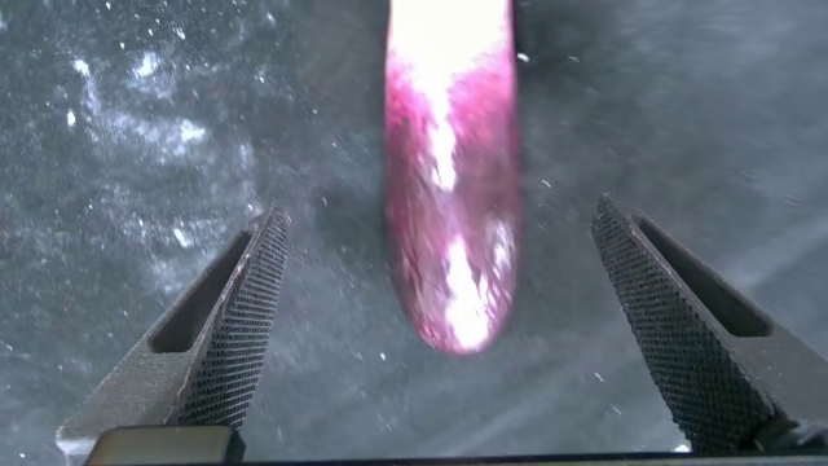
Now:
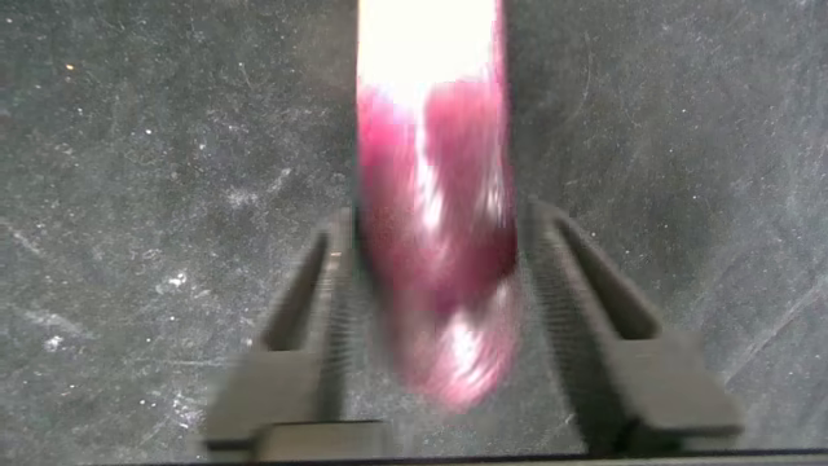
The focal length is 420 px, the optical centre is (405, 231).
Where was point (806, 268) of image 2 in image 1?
out of view
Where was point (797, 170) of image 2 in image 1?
out of view
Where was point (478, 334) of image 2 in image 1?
moved
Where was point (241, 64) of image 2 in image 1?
out of view
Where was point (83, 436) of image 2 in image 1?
out of view
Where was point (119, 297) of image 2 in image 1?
out of view
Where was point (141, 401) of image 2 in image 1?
out of view
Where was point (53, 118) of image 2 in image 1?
out of view
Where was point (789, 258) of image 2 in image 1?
out of view
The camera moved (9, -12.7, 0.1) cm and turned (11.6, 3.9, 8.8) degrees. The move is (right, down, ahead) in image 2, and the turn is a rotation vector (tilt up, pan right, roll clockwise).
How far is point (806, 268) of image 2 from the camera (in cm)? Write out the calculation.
In image 1: out of view, so can't triangulate
Depth ≈ 22.0 cm
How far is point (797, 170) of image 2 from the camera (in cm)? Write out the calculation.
In image 1: out of view, so can't triangulate
Depth ≈ 20.2 cm
